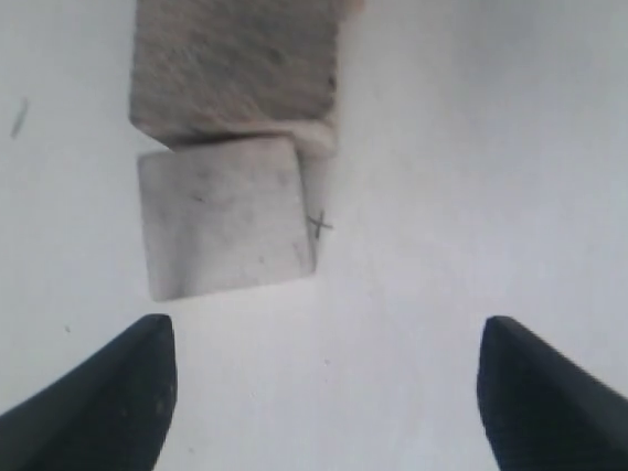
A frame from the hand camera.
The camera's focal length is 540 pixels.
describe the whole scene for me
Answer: Two blocky grey objects sit close together in the upper left, on a pale surface with a few small dark marks. The gripper's two fingertips poke in at the bottom corners with nothing between them. The right side of the surface is mostly empty, and the image is a bit blurry.
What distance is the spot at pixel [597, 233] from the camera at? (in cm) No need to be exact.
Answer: 17 centimetres
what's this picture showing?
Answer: A blurry wrist-camera view of a couple of grey block-like objects on a light surface, with an open gripper at the bottom edge.
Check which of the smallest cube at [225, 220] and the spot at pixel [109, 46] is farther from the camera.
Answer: The spot at pixel [109, 46]
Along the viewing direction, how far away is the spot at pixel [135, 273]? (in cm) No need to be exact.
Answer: 18 centimetres
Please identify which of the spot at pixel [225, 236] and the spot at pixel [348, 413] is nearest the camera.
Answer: The spot at pixel [225, 236]
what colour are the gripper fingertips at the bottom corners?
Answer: black or very dark grey
